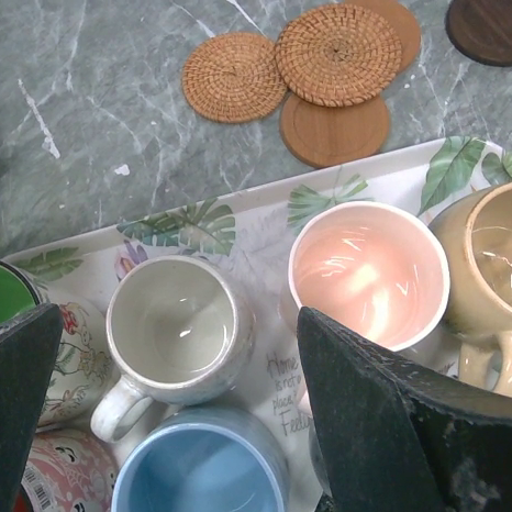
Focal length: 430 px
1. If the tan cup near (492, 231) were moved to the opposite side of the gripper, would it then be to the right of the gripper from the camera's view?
no
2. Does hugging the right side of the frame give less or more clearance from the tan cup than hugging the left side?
less
